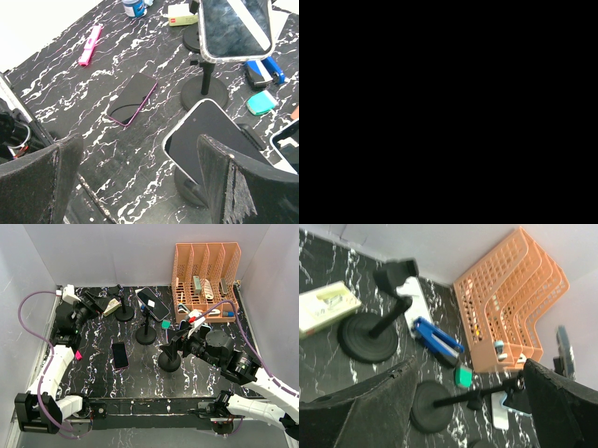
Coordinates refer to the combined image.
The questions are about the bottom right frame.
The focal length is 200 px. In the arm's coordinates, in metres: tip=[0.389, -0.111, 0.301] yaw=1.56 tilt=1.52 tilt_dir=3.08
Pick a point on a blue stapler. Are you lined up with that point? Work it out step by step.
Blue stapler: pixel (437, 341)
Spot straight below the gripper: (341, 423)
Offset right in the picture: about 0.139 m
Offset up in the picture: about 0.212 m
Picture right, in the arm's axes = (cos(yaw), sin(yaw)) = (cos(1.56), sin(1.56)) = (0.011, 1.000)
Picture up, in the arm's axes = (-sin(yaw), cos(yaw)) = (-1.000, 0.011)
Move = offset right * picture right + offset up * picture up = 0.139 * (0.011, 1.000) + 0.212 * (-1.000, 0.011) = (-0.210, 0.141) m
Goal = tip + move = (0.389, -0.111) + (-0.210, 0.141) = (0.179, 0.030) m
Distance to move = sqrt((-0.210)^2 + 0.141^2) = 0.253 m
Lined up (within 0.02 m)? 0.253 >= 0.02, so no
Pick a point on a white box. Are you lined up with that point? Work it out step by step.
White box: pixel (316, 308)
Spot straight below the gripper: (341, 423)
Offset right in the picture: about -0.103 m
Offset up in the picture: about 0.154 m
Picture right, in the arm's axes = (cos(yaw), sin(yaw)) = (cos(1.56), sin(1.56)) = (0.011, 1.000)
Picture up, in the arm's axes = (-sin(yaw), cos(yaw)) = (-1.000, 0.011)
Move = offset right * picture right + offset up * picture up = -0.103 * (0.011, 1.000) + 0.154 * (-1.000, 0.011) = (-0.155, -0.101) m
Goal = tip + move = (0.389, -0.111) + (-0.155, -0.101) = (0.234, -0.212) m
Distance to move = sqrt((-0.155)^2 + (-0.101)^2) = 0.185 m
Lined up (within 0.02 m)? 0.185 >= 0.02, so no
